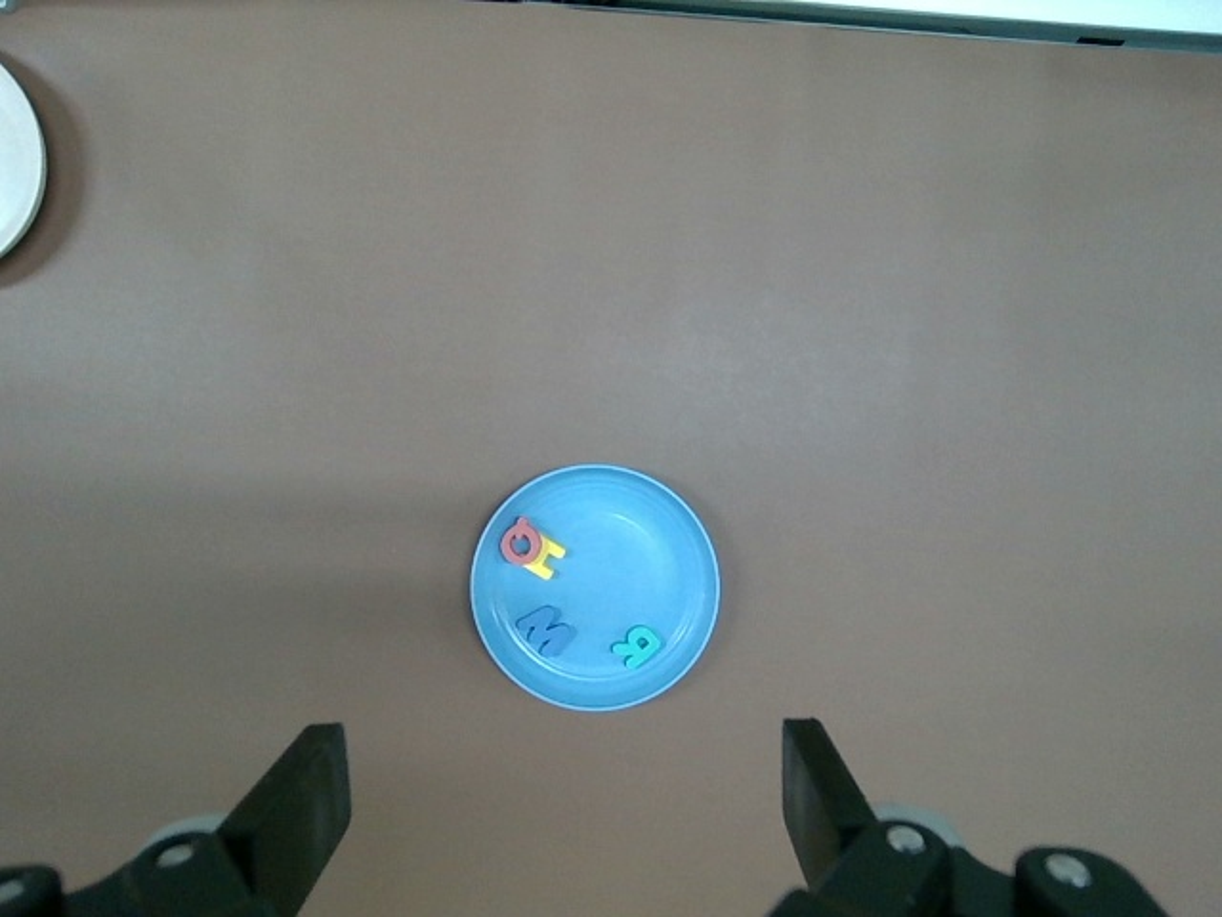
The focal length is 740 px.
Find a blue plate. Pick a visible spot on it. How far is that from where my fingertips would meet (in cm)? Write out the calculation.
Where the fingertips would meet: at (566, 730), depth ≈ 16.4 cm
Blue plate: at (659, 545), depth ≈ 60.4 cm
Forward = object depth - fingertip depth = 60.4 - 16.4 = 44.0 cm
Right of the fingertips ≈ 4.7 cm
Down from the fingertips ≈ 0.9 cm
Straight-line distance = √(forward² + right² + down²) = √(44.0² + 4.7² + 0.9²) = 44.3 cm
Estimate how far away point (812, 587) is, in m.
0.608
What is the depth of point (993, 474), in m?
0.604
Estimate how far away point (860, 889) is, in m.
0.093
